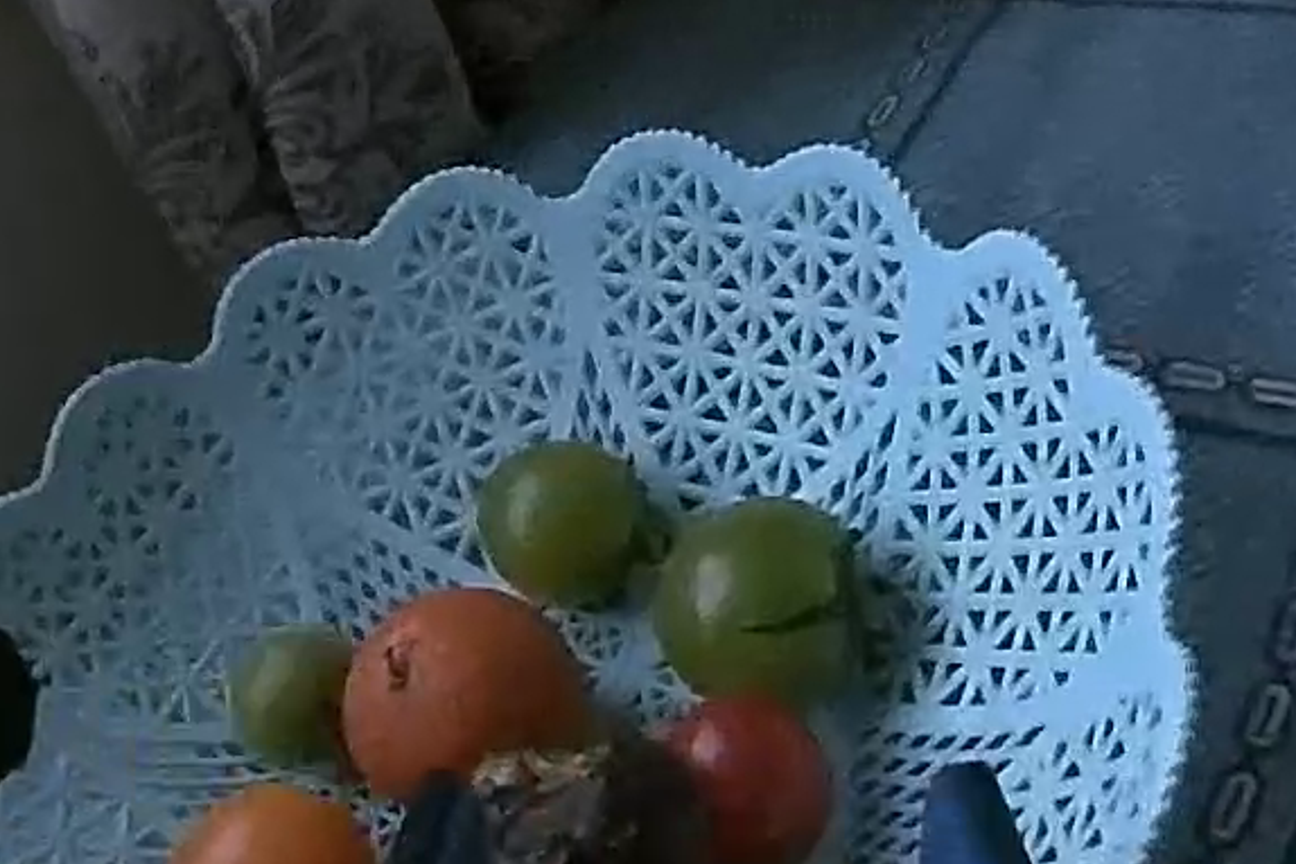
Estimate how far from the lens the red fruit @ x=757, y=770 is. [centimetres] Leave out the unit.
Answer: 19.1
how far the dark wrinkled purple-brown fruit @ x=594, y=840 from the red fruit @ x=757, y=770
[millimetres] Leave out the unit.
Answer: 35
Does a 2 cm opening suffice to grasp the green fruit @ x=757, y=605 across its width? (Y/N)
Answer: N
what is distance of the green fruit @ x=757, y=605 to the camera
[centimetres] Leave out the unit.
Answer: 20.4
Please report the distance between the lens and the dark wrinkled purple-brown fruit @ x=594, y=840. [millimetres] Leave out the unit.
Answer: 163
